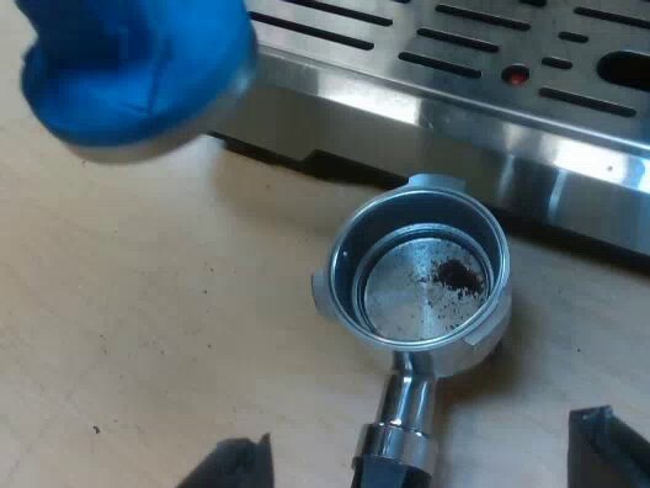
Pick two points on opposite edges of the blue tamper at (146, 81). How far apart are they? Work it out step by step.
Physical size ≈ 4.8 cm
Endpoints: (21, 81), (250, 81)
Size in the image = 250 − 21 = 229 px
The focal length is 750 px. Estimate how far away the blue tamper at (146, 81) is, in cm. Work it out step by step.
Distance from the camera = focal length × physical size / size in the image = 750 × 4.8 / 229 = 15.7 cm
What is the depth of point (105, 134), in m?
0.149
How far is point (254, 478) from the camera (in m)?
0.111
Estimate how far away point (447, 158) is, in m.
0.292
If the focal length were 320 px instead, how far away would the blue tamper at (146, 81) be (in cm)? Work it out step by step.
Distance from the camera = focal length × physical size / size in the image = 320 × 4.8 / 229 = 6.7 cm
